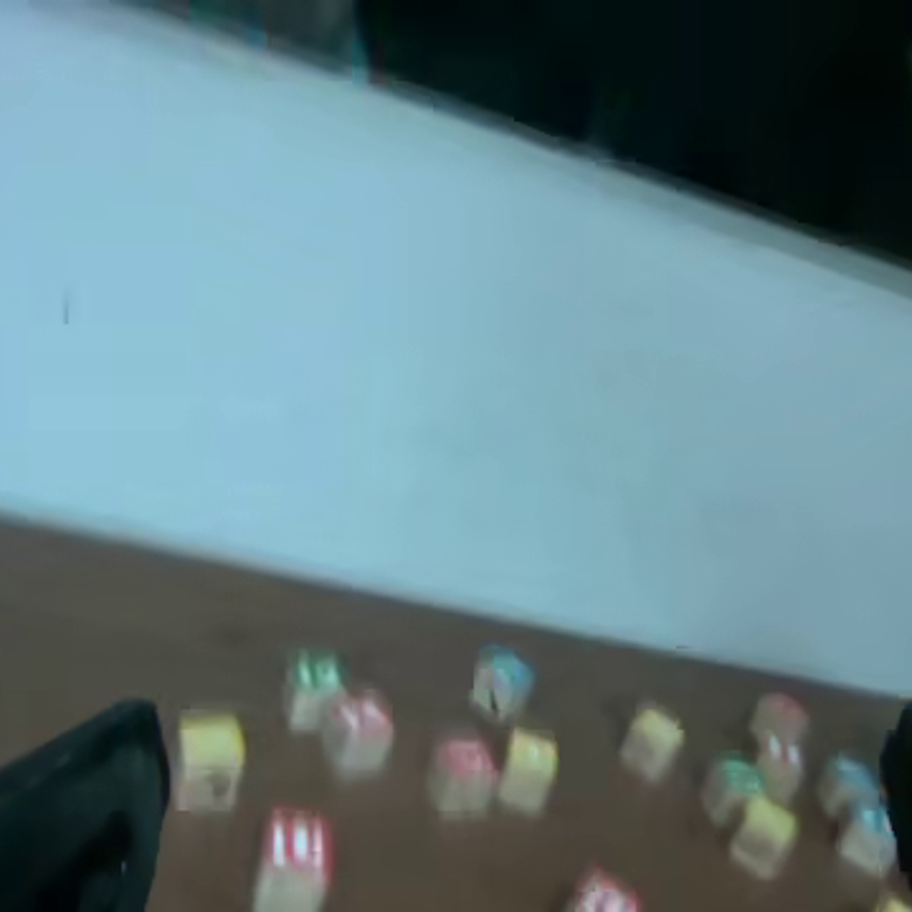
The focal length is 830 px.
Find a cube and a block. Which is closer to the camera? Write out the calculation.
Cube: pixel (297, 852), depth ~ 38.3 cm
Block: pixel (206, 730), depth ~ 43.8 cm
Depths: 38.3 < 43.8
Answer: cube
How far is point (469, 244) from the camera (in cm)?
61.0
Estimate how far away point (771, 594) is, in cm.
75.5
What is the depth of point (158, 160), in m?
0.560
